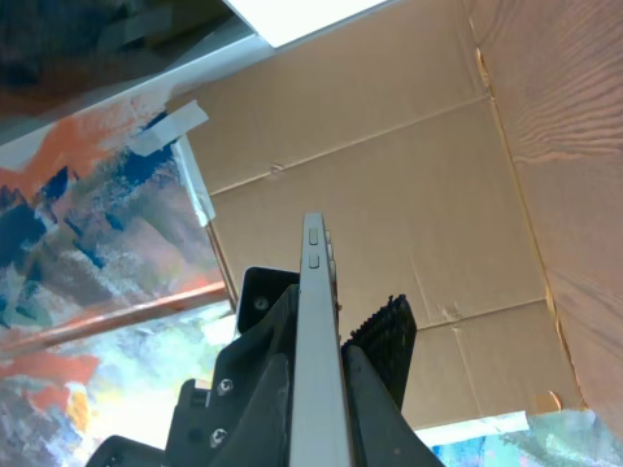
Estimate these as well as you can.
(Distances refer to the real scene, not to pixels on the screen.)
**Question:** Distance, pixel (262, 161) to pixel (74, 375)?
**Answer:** 28.2 inches

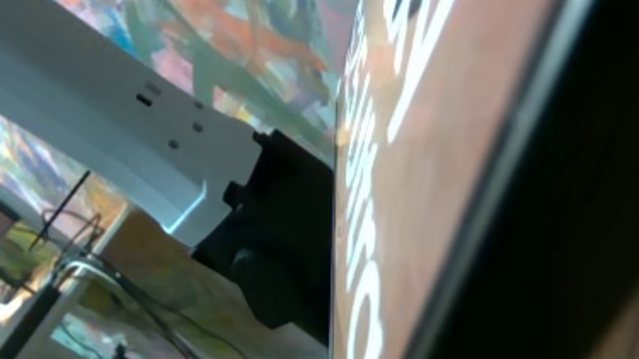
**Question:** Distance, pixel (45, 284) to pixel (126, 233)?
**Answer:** 8.6 inches

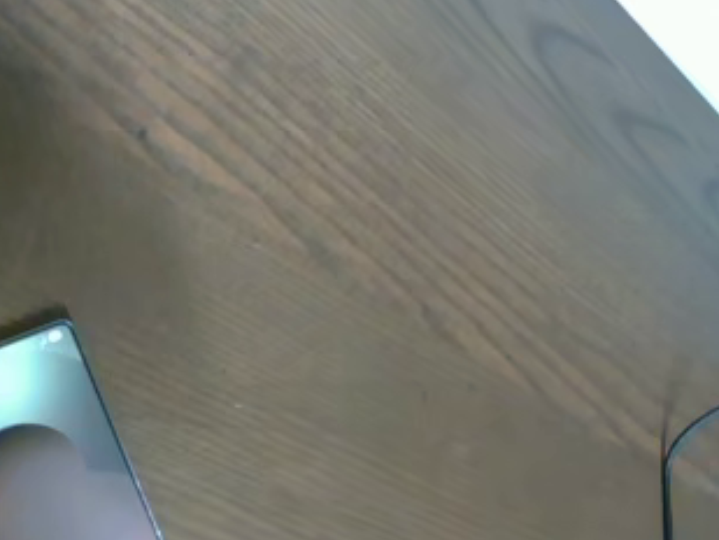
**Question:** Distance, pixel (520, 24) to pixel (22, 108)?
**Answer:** 14.1 inches

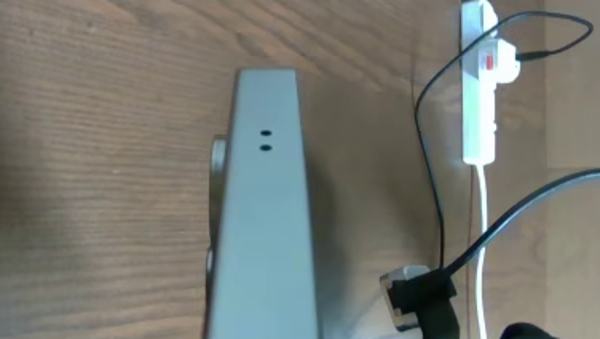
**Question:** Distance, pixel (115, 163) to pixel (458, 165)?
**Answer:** 19.4 inches

